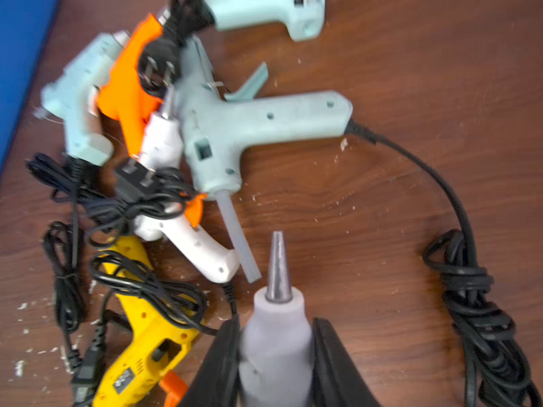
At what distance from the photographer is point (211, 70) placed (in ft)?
0.80

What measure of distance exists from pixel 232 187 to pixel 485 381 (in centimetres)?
21.7

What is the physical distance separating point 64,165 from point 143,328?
17.7cm

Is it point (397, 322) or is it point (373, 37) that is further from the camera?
point (373, 37)

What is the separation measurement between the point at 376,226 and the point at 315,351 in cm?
13.9

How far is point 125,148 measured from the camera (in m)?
0.25

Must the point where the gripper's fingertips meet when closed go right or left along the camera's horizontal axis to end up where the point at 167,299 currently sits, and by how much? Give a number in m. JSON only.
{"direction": "left", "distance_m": 0.083}

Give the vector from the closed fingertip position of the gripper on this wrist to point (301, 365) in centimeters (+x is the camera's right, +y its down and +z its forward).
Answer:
(0.7, 0.0, -1.7)

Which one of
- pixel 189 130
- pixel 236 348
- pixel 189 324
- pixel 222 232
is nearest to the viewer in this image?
pixel 236 348

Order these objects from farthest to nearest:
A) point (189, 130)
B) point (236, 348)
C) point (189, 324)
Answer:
point (189, 130)
point (189, 324)
point (236, 348)

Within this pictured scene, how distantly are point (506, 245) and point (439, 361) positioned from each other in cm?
9.8

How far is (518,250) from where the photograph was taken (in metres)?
0.18

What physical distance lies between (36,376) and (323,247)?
1.000ft

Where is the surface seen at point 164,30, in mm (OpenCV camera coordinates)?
(-91, -136, 192)

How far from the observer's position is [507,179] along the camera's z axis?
18.6 centimetres

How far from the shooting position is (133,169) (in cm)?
16.2

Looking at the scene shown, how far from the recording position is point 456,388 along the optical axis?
16.7 centimetres

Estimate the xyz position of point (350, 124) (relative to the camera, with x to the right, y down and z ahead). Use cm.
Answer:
(6.6, -6.1, 19.3)

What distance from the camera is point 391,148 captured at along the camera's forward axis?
20.4 cm

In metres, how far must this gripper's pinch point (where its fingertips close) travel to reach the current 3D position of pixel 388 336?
0.13

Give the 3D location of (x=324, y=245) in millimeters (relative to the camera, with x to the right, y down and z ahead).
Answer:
(47, 34, 199)

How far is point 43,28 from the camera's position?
285 millimetres

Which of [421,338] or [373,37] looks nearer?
[421,338]

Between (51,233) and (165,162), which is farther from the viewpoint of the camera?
(51,233)

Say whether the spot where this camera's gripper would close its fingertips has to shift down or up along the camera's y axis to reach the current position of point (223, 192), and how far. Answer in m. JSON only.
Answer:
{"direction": "up", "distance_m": 0.060}

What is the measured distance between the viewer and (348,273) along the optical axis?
19.2 centimetres

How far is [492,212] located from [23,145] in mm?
491
